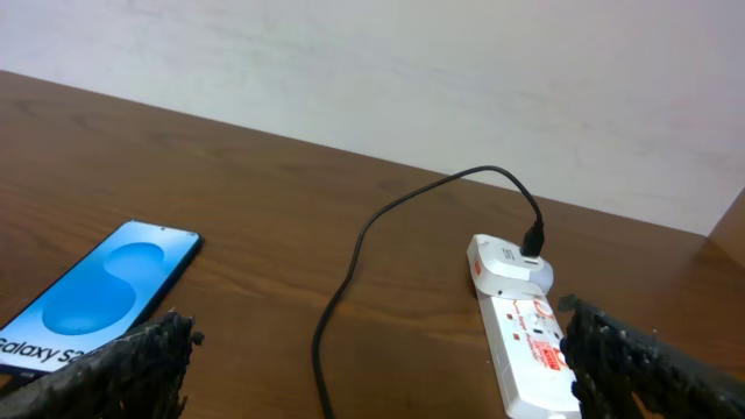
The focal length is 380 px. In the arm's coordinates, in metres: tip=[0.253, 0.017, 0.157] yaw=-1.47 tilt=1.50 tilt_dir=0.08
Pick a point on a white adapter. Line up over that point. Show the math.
White adapter: pixel (513, 278)
Where the gripper would land: below the image
Offset right in the image ≈ 0.144 m
Offset up in the image ≈ 0.185 m
Image right, in the arm's axes = (cos(yaw), sin(yaw)) = (cos(-1.47), sin(-1.47)) = (0.101, -0.995)
Image up, in the arm's axes = (-sin(yaw), cos(yaw)) = (0.995, 0.101)
Move = offset right * image right + offset up * image up = 0.144 * (0.101, -0.995) + 0.185 * (0.995, 0.101) = (0.199, -0.125) m
Target = tip + move = (0.253, 0.017) + (0.199, -0.125) = (0.452, -0.108) m
Distance to move = sqrt(0.199^2 + (-0.125)^2) = 0.235 m
Lined up already (within 0.02 m)? 0.235 >= 0.02, so no
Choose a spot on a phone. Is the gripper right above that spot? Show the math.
Phone: pixel (105, 297)
Where the gripper would land: below the image
Offset right in the image ≈ -0.169 m
Offset up in the image ≈ 0.140 m
Image right, in the arm's axes = (cos(yaw), sin(yaw)) = (cos(-1.47), sin(-1.47)) = (0.101, -0.995)
Image up, in the arm's axes = (-sin(yaw), cos(yaw)) = (0.995, 0.101)
Move = offset right * image right + offset up * image up = -0.169 * (0.101, -0.995) + 0.140 * (0.995, 0.101) = (0.122, 0.182) m
Target = tip + move = (0.253, 0.017) + (0.122, 0.182) = (0.375, 0.199) m
Distance to move = sqrt(0.122^2 + 0.182^2) = 0.219 m
Lined up (within 0.02 m)? 0.219 >= 0.02, so no
